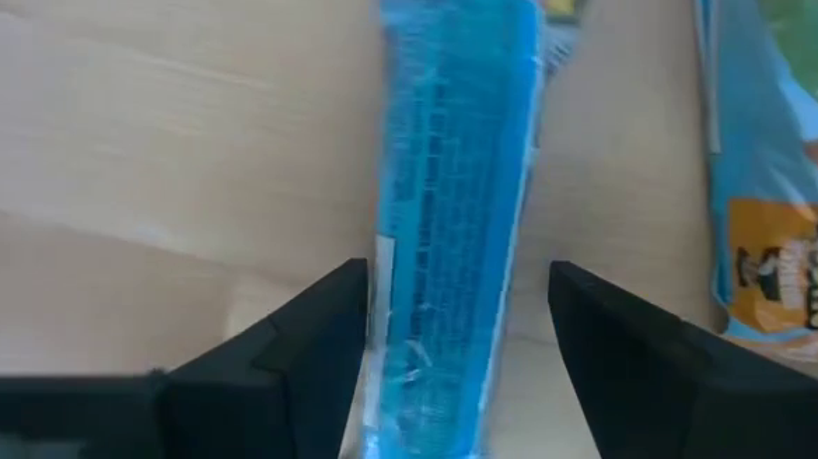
The blue bar at (453, 195), left or right of the fingertips, and how much (cm)? -> 0.5 cm to the left
The granola bar wrapper at (787, 221), left or right of the fingertips, and how much (cm)? -> 6.6 cm to the right
Looking at the wrist feed, should the fingers be moved up or down to point at the granola bar wrapper at (787, 221)? -> up
